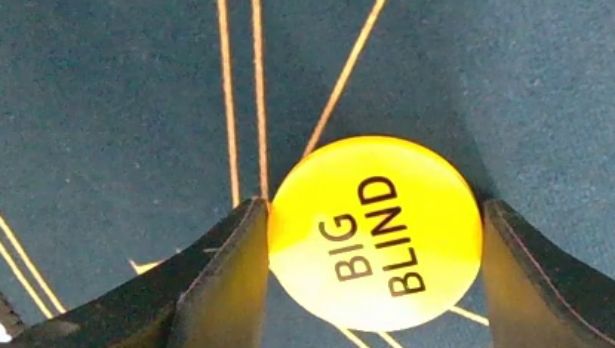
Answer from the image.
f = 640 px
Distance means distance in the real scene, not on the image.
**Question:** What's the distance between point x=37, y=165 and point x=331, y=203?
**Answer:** About 7.4 cm.

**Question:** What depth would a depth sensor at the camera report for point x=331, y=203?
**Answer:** About 14.3 cm.

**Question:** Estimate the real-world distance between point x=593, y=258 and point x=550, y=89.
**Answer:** roughly 4.7 cm

